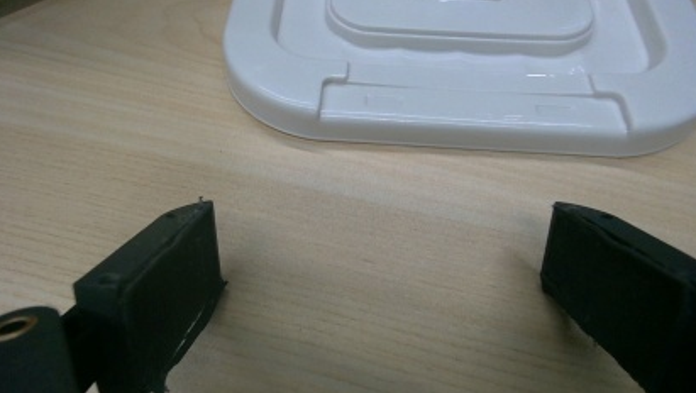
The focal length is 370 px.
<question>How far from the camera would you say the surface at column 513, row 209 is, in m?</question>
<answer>0.11 m</answer>
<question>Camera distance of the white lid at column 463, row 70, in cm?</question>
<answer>13 cm</answer>
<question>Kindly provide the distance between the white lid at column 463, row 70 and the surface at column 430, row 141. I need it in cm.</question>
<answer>3 cm</answer>
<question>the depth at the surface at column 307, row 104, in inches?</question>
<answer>4 in</answer>
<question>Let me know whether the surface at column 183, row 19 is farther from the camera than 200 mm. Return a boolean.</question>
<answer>False</answer>
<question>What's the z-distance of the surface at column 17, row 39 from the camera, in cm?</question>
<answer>14 cm</answer>
